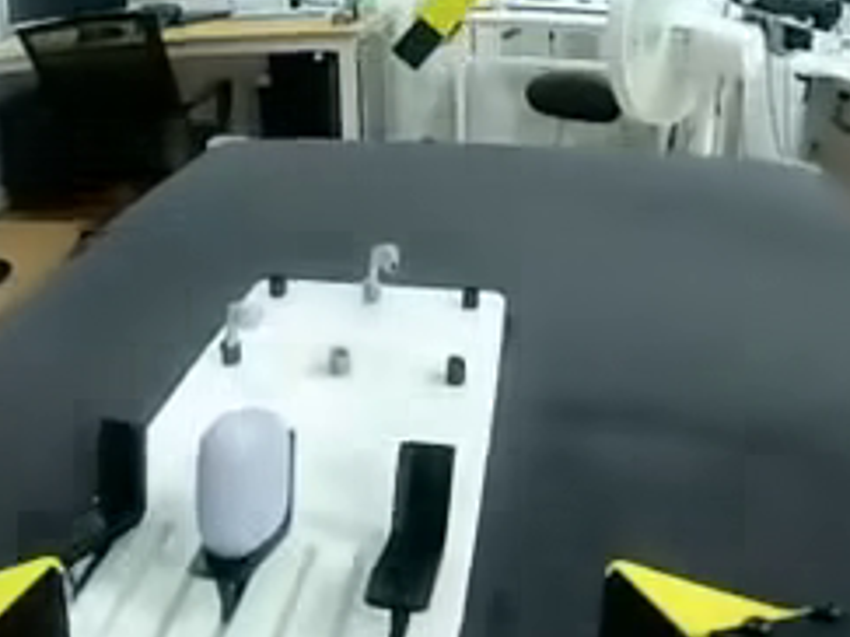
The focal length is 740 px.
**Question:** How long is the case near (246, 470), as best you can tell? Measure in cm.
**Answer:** My estimate is 5.3 cm.

